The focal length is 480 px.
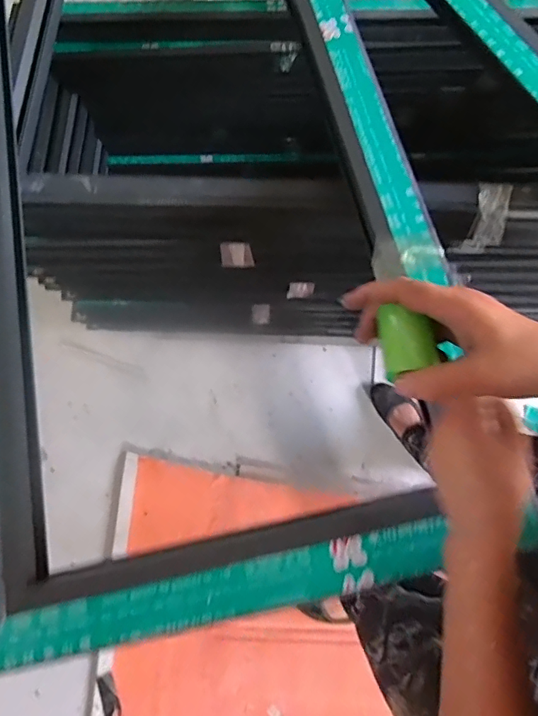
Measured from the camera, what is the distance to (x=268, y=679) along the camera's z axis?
4.283 ft

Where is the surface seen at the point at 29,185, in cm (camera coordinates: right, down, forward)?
(-34.8, -25.4, 64.1)

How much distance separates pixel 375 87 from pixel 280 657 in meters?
1.266

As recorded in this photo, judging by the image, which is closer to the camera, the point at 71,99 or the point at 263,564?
the point at 263,564

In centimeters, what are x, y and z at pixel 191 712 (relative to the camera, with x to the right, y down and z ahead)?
(-19.0, 78.6, 129.7)

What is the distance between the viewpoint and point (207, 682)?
1299mm

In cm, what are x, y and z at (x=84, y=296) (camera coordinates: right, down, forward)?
(-45.6, -16.4, 114.5)

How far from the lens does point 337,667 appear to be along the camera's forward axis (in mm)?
1305

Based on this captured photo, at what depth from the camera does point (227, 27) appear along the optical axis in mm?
804

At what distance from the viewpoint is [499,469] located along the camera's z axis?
0.406 m

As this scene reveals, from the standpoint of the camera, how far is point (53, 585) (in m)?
0.519

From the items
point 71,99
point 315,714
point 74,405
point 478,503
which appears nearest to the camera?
point 478,503

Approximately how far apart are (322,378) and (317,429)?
138mm

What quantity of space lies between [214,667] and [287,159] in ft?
4.145

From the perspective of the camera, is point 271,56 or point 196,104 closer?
point 271,56

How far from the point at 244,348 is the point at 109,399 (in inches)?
15.87

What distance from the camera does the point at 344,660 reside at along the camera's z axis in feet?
4.288

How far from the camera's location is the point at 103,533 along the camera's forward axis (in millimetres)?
1351

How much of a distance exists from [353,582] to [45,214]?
24.22 inches

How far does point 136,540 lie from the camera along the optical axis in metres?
1.351

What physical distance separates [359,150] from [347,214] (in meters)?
0.099

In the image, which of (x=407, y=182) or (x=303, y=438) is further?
(x=303, y=438)

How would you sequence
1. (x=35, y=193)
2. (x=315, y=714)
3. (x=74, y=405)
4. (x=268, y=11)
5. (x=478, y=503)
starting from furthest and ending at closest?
(x=74, y=405)
(x=315, y=714)
(x=268, y=11)
(x=35, y=193)
(x=478, y=503)
